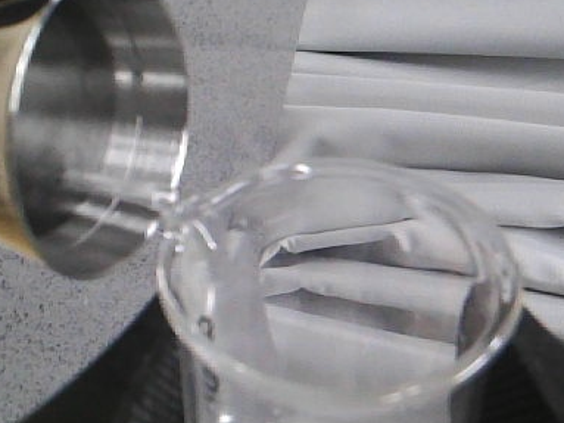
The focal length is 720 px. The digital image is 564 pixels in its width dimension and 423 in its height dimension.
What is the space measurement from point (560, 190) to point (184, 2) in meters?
0.323

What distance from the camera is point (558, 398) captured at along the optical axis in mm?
83

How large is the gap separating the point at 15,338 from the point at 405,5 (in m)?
0.445

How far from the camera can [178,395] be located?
104mm

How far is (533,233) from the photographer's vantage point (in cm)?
55.5

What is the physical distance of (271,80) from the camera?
0.616 m

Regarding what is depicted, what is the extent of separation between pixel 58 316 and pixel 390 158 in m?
0.335

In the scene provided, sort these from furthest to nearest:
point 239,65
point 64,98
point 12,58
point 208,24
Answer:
point 239,65 → point 208,24 → point 64,98 → point 12,58

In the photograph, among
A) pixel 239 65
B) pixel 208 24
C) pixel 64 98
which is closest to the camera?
pixel 64 98

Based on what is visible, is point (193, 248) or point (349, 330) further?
point (349, 330)

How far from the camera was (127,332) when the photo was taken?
100 mm

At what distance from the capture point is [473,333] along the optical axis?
10.9 centimetres

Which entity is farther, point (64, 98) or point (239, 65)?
point (239, 65)

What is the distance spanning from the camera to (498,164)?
1.951 ft

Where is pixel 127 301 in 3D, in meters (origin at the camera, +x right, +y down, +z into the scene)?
(-0.091, 0.053, 0.447)

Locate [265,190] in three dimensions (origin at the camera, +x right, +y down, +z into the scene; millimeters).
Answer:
(-3, -3, 113)

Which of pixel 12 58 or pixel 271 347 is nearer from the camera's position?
pixel 12 58

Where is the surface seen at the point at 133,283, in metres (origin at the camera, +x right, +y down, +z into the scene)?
(-0.089, 0.042, 0.450)

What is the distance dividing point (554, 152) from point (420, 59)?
155 millimetres

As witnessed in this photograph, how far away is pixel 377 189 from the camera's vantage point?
0.116m

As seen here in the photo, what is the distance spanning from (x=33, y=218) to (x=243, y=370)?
0.164 feet

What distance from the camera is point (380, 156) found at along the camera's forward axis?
628 mm

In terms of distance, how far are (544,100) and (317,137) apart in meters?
0.196
